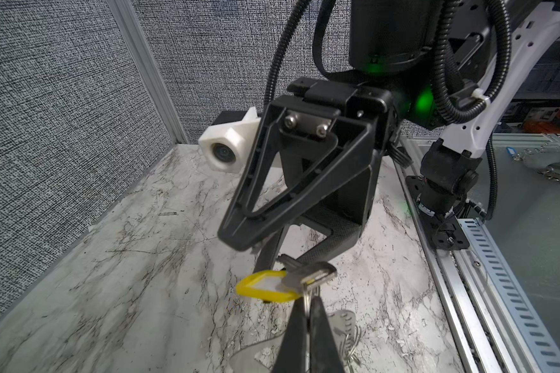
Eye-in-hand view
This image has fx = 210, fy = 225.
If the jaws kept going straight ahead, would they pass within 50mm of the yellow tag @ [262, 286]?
Yes.

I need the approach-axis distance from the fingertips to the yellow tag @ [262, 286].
Close to 1.4cm.

